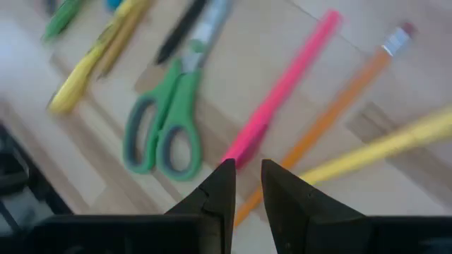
1. Along the direction of approach, how far does the yellow marker at pixel x=66, y=97 lie ahead of the tips? No need to be exact.
121 mm
2. What's the planar correction from the current tool axis to the orange pencil at pixel x=399, y=38? No need to be exact.
101 mm to the right / 58 mm up
3. Compute the x-y correction (gripper frame, no approach) needed to point the gripper at the yellow marker at pixel x=66, y=97. No need to be exact.
165 mm to the left / 6 mm up
4. What's the depth of the orange pencil at pixel x=399, y=38 in this frame? No need to be exact.
146 mm
